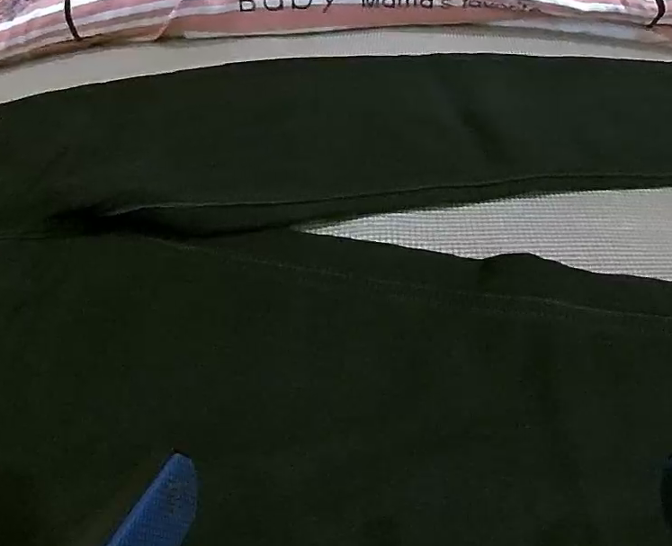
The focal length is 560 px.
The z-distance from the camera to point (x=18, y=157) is 36.9 centimetres.
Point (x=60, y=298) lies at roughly 27.9 centimetres from the camera.
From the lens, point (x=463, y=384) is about 23.4 centimetres away.
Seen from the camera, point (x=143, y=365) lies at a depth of 25.2 centimetres.
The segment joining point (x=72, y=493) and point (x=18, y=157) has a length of 27.2 centimetres.
